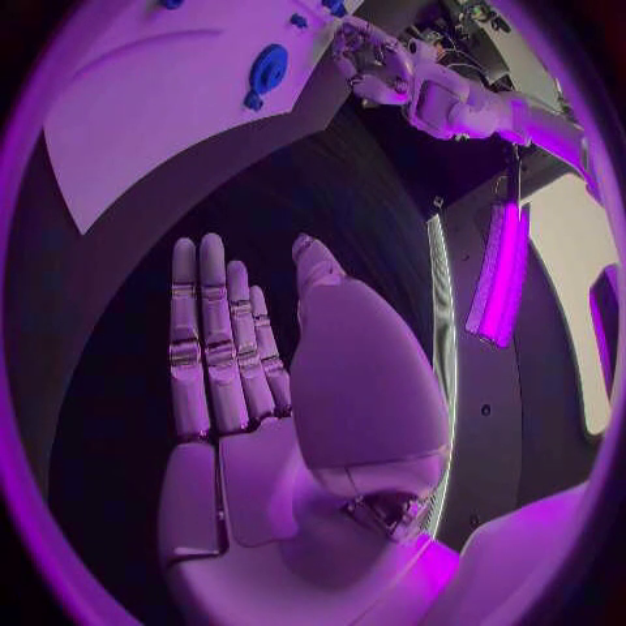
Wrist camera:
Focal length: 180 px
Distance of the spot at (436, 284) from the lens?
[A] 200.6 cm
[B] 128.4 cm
A
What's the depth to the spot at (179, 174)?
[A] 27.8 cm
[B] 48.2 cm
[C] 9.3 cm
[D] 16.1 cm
D
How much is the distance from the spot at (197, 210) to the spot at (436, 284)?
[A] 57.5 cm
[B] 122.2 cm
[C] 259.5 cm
C
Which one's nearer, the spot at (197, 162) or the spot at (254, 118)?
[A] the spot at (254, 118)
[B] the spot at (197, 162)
B
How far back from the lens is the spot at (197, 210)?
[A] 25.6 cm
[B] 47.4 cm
A
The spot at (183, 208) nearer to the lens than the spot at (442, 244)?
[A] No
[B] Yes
B
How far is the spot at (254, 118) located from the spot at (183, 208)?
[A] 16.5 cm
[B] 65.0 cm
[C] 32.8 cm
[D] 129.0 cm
A
